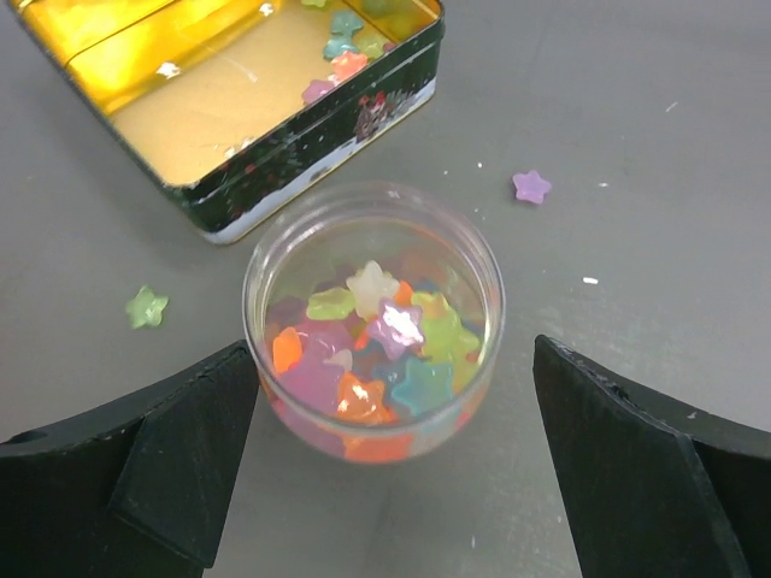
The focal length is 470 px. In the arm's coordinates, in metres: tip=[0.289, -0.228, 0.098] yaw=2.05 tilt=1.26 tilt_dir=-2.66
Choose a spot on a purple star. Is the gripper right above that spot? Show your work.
Purple star: at (531, 186)
Going straight down, the gripper lands at: (395, 355)
Error right in the picture ≈ 0.076 m
Error up in the picture ≈ 0.118 m
Picture right, in the arm's axes = (cos(yaw), sin(yaw)) = (cos(2.05), sin(2.05)) = (-0.461, 0.887)
Picture up, in the arm's axes = (-sin(yaw), cos(yaw)) = (-0.887, -0.461)
Move = error right × picture right + error up × picture up = 0.076 × (-0.461, 0.887) + 0.118 × (-0.887, -0.461) = (-0.140, 0.013) m
Target = tip + move = (0.289, -0.228) + (-0.140, 0.013) = (0.149, -0.215) m
Length of the move = √((-0.140)² + 0.013²) = 0.141 m
Lined up (within 0.02 m)? 0.141 ≥ 0.02, so no
